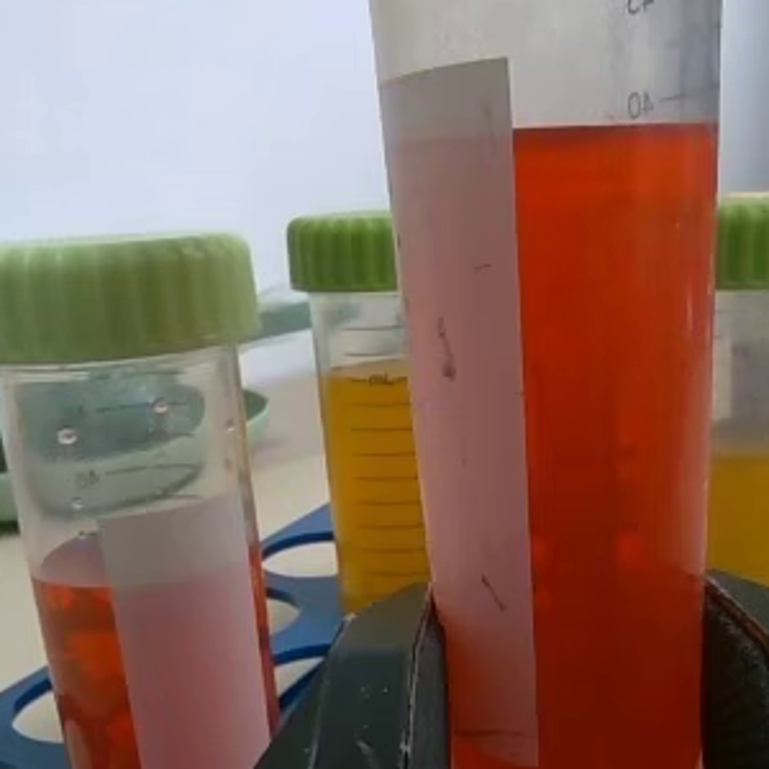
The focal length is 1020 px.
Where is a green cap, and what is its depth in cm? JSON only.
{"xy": [142, 296], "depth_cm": 10.7}
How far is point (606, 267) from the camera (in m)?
0.079
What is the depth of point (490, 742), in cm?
9.3
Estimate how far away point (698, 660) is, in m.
0.093
